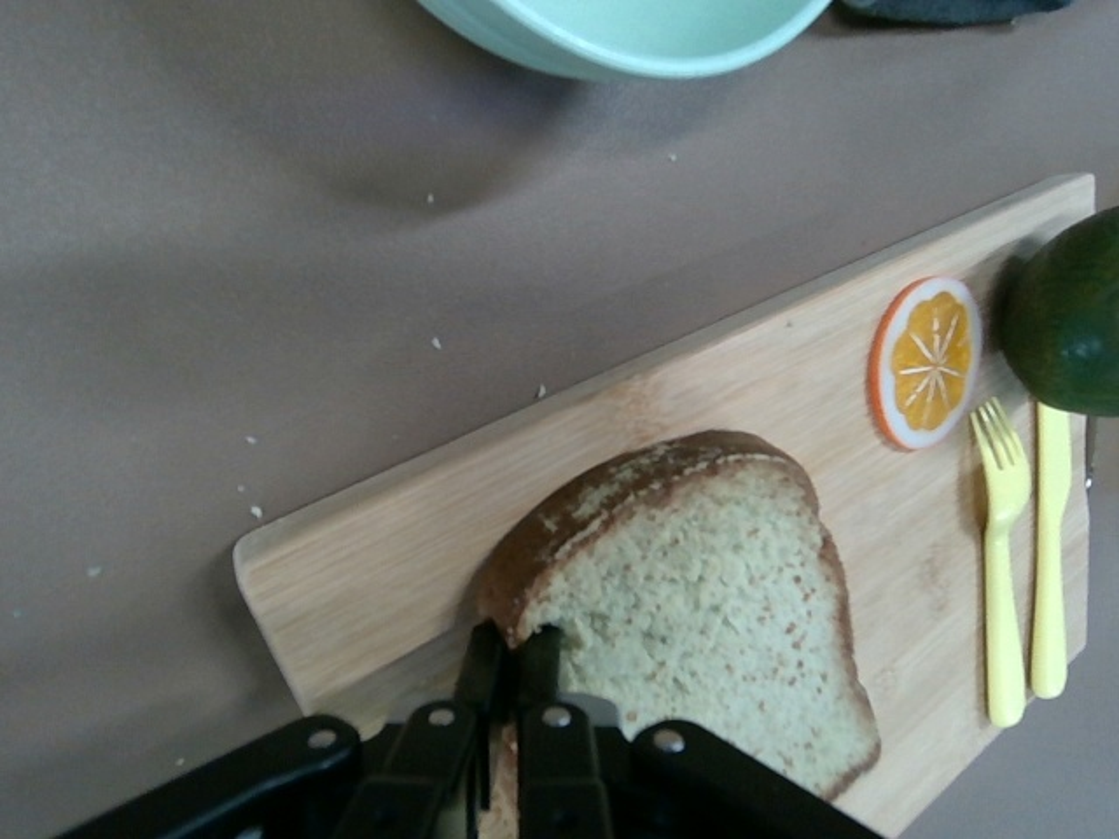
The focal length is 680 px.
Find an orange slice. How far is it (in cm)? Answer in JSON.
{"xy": [927, 360], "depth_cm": 22.3}
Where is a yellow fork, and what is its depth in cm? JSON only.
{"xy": [1000, 560], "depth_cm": 27.1}
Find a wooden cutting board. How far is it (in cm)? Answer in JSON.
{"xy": [735, 402], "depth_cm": 19.1}
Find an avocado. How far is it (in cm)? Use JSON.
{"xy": [1070, 315], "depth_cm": 20.8}
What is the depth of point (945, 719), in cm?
28.4
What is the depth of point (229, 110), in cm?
13.0
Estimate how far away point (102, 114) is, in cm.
12.1
